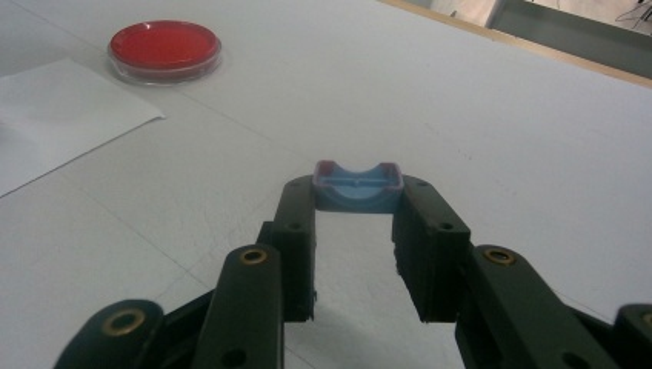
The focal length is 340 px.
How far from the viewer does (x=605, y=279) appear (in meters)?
0.17

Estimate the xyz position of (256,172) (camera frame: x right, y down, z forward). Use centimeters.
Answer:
(-3.9, -0.6, 18.8)

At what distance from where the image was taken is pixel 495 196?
0.20m

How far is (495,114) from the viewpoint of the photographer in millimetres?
262

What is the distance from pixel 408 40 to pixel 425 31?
0.04 m

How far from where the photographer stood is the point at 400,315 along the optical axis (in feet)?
0.46

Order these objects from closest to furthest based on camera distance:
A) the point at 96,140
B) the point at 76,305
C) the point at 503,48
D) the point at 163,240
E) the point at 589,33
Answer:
the point at 76,305 → the point at 163,240 → the point at 96,140 → the point at 503,48 → the point at 589,33

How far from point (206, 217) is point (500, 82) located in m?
0.28

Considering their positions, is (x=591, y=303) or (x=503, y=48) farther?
(x=503, y=48)

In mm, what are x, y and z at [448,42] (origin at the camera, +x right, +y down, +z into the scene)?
(128, -148, 348)

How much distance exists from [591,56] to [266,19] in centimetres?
159.5

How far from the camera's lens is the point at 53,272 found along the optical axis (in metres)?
0.14

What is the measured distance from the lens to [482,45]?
354mm

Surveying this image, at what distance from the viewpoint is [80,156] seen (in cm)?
18.2

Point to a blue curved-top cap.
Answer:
(357,185)

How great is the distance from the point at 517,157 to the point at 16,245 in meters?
0.28

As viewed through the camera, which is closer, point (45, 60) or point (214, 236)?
point (214, 236)

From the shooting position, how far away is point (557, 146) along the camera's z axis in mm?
242
